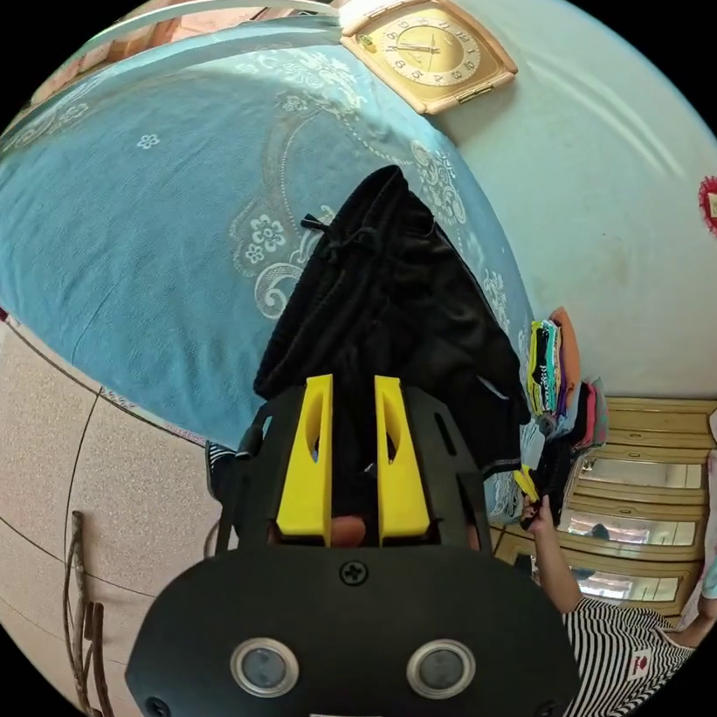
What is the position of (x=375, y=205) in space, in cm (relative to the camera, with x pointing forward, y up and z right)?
(31.5, 21.7, 2.4)

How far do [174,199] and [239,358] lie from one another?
0.576ft

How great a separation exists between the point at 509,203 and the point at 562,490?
4.650 ft

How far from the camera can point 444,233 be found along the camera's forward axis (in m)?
0.49

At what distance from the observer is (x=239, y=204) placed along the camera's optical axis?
0.22 meters

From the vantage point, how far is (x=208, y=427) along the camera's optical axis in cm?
20.0

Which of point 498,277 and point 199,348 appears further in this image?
point 498,277

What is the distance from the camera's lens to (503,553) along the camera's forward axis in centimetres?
125.3

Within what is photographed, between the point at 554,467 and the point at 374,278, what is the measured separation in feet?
4.86

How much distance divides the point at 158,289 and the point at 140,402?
99mm

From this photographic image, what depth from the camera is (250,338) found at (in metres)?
0.22

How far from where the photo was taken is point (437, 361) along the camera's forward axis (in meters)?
0.38

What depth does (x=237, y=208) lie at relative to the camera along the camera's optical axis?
0.707ft

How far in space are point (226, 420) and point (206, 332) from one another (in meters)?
0.08

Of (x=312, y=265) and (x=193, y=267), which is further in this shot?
(x=312, y=265)

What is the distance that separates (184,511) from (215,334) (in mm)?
778

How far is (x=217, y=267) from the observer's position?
0.662ft

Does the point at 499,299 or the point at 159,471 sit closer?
the point at 159,471

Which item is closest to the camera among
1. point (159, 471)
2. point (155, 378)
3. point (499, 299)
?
point (155, 378)

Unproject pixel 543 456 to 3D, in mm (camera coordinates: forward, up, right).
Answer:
(1141, -545, 1112)

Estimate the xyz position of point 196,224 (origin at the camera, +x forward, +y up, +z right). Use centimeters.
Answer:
(18.7, 13.3, -15.2)

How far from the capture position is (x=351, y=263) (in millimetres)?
282

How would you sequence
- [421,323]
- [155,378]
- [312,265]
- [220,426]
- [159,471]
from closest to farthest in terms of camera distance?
[155,378] → [220,426] → [312,265] → [421,323] → [159,471]
